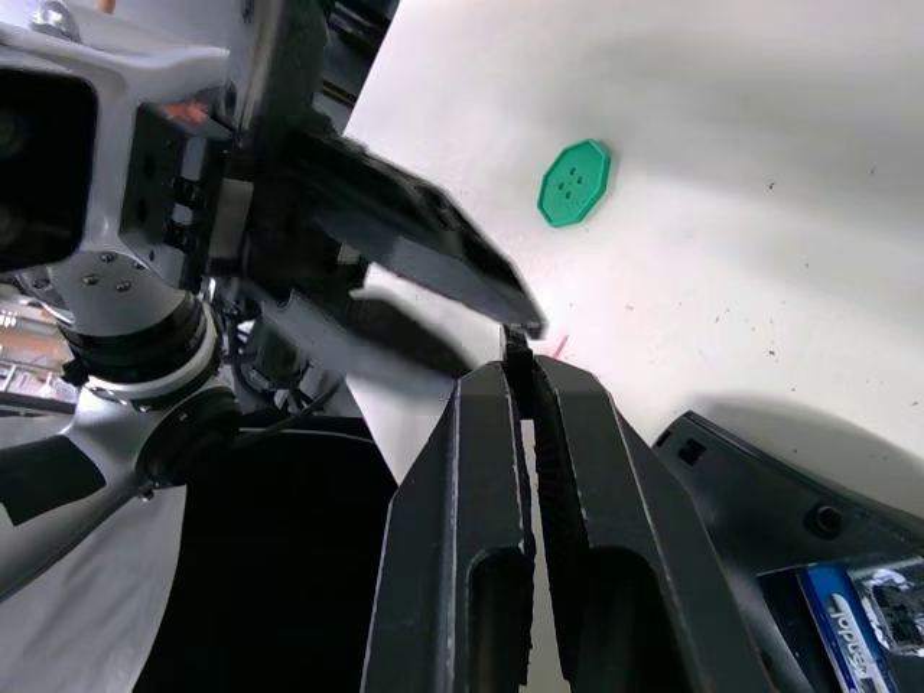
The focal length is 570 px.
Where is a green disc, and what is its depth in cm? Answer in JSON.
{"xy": [572, 188], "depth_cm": 28.8}
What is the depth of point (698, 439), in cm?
18.1
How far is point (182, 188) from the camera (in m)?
0.124
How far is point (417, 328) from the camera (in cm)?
13.5
